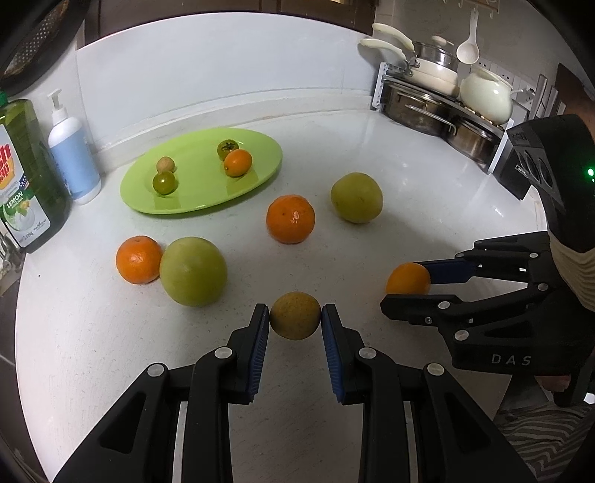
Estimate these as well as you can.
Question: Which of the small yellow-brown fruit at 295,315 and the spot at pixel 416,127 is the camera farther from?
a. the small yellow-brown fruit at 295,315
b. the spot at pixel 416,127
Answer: b.

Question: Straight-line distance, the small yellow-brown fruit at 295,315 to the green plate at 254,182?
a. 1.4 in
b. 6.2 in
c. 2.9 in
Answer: b.

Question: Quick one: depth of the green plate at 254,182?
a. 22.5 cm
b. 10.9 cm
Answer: a.

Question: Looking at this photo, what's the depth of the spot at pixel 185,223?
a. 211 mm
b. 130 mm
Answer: a.

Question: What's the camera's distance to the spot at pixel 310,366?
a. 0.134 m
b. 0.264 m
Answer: a.

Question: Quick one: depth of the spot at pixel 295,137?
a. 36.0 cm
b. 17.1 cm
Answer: a.

